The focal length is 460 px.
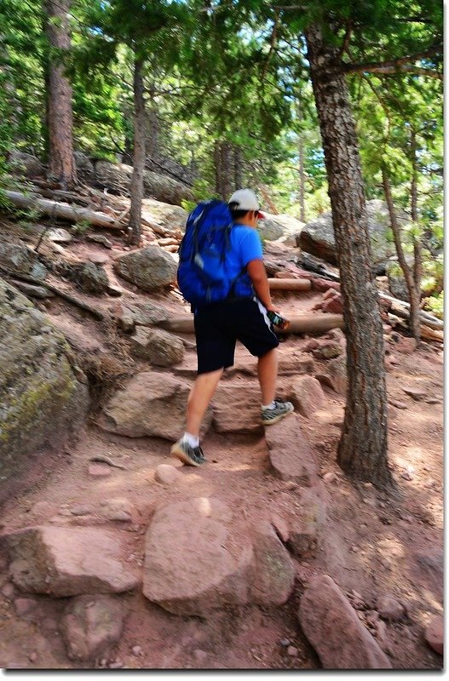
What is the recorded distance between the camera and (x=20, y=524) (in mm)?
2883

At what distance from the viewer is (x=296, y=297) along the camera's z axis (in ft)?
27.5

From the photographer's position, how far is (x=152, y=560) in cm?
265

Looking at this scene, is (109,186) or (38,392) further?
(109,186)

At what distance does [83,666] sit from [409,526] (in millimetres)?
2703

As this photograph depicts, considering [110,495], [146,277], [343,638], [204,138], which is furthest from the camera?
[204,138]

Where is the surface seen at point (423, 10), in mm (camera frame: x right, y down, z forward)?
(1597, -2655, 3672)

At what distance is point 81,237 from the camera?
806cm

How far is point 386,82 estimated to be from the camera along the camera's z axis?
16.1 feet

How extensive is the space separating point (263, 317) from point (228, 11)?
274 centimetres

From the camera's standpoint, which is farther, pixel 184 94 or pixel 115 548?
pixel 184 94

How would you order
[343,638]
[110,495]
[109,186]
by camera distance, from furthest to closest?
[109,186], [110,495], [343,638]

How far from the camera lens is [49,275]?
19.4 ft

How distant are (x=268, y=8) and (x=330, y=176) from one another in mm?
1471

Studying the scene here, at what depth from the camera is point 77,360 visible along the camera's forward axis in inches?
171

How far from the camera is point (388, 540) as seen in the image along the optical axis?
3543 mm

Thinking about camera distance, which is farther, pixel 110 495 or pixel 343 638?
pixel 110 495

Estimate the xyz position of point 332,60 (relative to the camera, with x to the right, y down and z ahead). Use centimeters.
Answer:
(93, -241, 392)

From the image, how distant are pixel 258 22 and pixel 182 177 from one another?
14439mm

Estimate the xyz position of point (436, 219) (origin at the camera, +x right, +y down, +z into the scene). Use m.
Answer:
(3.61, -2.07, 7.77)

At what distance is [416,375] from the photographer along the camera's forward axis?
6.73 meters

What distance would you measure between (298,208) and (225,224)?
1150 inches

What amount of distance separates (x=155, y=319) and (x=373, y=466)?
3.37 m
